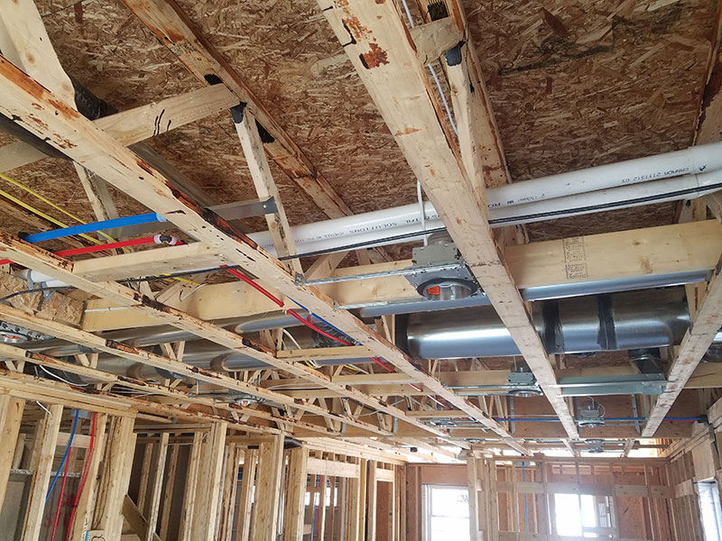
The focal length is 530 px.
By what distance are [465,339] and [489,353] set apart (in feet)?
0.47

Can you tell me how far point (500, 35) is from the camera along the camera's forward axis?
1453mm

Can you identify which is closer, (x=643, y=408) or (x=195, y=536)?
(x=643, y=408)

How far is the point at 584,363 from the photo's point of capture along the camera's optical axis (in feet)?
16.0

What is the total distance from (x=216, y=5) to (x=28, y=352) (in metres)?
2.74

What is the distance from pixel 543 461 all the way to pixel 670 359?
19.4 feet

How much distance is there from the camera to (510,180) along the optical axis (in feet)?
6.70

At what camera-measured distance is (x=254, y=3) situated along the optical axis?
1.38 metres

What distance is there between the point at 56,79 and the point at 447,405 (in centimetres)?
432

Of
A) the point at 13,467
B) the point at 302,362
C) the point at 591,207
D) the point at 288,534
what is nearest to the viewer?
the point at 591,207

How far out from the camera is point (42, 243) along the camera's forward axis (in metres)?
2.95

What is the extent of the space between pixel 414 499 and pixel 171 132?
9.98 meters

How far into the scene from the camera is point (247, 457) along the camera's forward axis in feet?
21.1

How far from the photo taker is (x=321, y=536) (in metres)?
7.33

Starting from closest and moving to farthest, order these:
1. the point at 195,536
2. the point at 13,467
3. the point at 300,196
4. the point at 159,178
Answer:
the point at 159,178, the point at 300,196, the point at 13,467, the point at 195,536

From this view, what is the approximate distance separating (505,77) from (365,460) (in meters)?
7.84

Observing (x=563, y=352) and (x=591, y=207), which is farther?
(x=563, y=352)

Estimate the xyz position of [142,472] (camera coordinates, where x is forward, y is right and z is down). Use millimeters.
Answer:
(5883, -2447, 2266)

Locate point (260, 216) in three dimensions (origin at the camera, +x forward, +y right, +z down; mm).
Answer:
(2539, -486, -259)

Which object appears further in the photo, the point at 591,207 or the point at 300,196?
the point at 300,196

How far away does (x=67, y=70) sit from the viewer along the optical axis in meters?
1.64

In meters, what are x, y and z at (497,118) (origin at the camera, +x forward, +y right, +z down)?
(1.80, 0.47, -0.52)

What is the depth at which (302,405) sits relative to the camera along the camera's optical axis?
171 inches
